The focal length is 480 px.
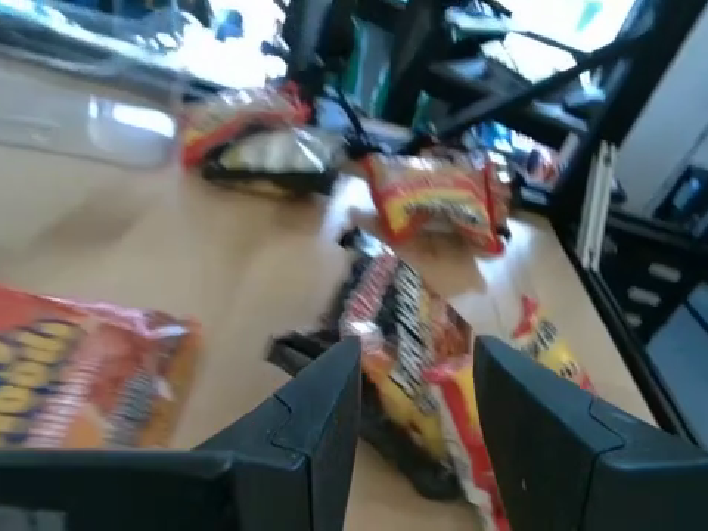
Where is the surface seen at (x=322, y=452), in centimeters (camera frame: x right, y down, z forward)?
(-0.4, 2.5, 6.4)

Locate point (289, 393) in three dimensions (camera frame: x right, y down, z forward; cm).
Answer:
(-1.0, 2.0, 7.6)

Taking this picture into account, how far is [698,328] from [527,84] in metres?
2.366

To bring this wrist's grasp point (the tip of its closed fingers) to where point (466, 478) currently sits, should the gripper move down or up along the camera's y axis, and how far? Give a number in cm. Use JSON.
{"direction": "down", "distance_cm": 8.8}

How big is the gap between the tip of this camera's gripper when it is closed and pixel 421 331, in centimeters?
17.4

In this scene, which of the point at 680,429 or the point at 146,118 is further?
the point at 146,118

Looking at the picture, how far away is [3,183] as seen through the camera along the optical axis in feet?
1.215

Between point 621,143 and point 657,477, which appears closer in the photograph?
point 657,477

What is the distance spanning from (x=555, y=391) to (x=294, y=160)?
398 millimetres

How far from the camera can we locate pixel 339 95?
58.8 cm

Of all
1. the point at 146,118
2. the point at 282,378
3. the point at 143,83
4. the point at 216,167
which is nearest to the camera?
the point at 282,378

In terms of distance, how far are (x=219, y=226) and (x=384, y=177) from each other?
170 millimetres

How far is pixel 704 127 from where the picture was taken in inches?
118.06

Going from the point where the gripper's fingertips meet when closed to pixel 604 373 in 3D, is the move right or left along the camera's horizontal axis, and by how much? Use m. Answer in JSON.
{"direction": "right", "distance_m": 0.191}

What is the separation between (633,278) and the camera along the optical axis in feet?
2.109

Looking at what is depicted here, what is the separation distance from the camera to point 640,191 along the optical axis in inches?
128.09

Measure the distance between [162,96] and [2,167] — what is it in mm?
233

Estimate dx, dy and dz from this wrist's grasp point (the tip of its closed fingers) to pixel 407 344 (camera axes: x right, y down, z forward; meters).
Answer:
(0.016, 0.023, 0.154)

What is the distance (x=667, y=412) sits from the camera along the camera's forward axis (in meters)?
0.354

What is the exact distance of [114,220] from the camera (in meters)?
0.371

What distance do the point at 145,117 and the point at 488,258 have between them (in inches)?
15.70

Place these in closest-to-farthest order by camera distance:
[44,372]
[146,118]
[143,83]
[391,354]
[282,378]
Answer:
[44,372], [391,354], [282,378], [146,118], [143,83]

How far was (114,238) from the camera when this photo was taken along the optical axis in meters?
0.353

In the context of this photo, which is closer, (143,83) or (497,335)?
(497,335)

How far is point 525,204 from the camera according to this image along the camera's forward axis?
2.018ft

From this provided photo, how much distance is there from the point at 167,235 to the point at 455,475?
269 millimetres

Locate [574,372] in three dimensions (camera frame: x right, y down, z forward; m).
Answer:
(0.128, 0.062, 0.271)
